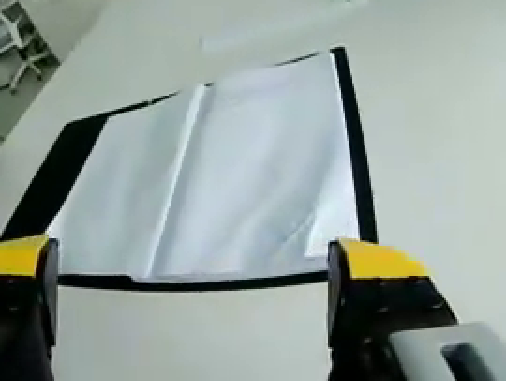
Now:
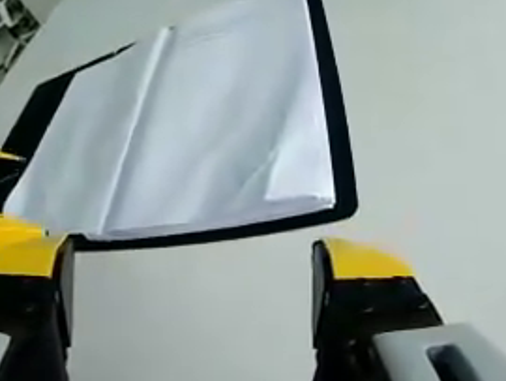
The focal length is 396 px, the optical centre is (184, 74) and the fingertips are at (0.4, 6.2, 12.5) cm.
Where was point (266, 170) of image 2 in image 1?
[305, 230]
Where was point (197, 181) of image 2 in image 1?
[241, 236]
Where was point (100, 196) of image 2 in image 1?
[145, 242]
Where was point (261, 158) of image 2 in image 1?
[300, 220]
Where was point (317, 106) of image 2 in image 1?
[349, 175]
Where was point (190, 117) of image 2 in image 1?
[232, 176]
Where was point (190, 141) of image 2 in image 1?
[233, 199]
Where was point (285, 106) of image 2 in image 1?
[321, 173]
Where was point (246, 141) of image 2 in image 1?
[286, 203]
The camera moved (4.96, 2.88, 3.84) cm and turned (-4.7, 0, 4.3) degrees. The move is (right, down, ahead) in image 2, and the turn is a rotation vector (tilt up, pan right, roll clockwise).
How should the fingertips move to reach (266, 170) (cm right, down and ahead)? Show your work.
Match in image 1: (305, 230)
Lens distortion: too large to triangulate
Depth by eye ≈ 26.6 cm
Right of the camera ≈ 5.7 cm
Down from the camera ≈ 6.7 cm
From the fingertips = (right, down, depth) − fingertips = (5.7, 6.7, 26.6) − (0.4, 6.2, 12.5) = (5.3, 0.5, 14.1) cm
Would the fingertips close on that exact spot? no
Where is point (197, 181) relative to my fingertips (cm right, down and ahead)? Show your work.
Match in image 1: (241, 236)
Lens distortion: too large to triangulate
Depth by eye ≈ 29.6 cm
Right of the camera ≈ 1.0 cm
Down from the camera ≈ 8.2 cm
From the fingertips = (right, down, depth) − fingertips = (1.0, 8.2, 29.6) − (0.4, 6.2, 12.5) = (0.6, 2.0, 17.1) cm
Would the fingertips close on that exact spot? no
